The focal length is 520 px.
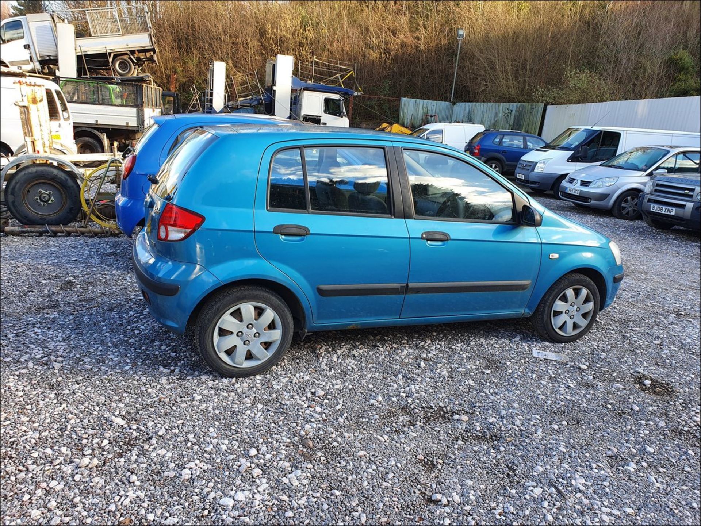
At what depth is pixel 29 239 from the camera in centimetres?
689

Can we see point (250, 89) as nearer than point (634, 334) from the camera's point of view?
No

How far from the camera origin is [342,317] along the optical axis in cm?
377

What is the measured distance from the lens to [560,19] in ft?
88.3

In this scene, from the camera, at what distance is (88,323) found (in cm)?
435

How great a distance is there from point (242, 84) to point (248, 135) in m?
27.8

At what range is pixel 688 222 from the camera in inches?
366

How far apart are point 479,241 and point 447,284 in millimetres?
405

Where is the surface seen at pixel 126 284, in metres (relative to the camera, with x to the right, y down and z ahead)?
(-2.32, 0.22, 5.34)

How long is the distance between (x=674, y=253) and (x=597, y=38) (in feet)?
70.4

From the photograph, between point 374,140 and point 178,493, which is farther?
point 374,140

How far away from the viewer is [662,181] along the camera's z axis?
32.3 ft

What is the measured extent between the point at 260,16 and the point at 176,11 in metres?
4.67

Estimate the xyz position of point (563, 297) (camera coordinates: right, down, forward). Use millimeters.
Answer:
(1827, 297, 4414)

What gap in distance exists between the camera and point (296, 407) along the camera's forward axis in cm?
332

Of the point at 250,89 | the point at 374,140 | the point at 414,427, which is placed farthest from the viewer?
the point at 250,89

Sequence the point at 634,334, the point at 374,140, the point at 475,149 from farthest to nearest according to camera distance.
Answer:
1. the point at 475,149
2. the point at 634,334
3. the point at 374,140

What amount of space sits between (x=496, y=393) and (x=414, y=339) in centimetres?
93

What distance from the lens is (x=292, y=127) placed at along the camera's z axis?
385 cm

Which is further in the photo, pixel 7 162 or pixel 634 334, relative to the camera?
pixel 7 162

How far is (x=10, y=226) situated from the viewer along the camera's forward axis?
708cm

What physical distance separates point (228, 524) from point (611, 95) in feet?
80.9

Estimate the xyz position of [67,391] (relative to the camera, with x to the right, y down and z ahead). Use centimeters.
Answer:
(-184, 84, 335)
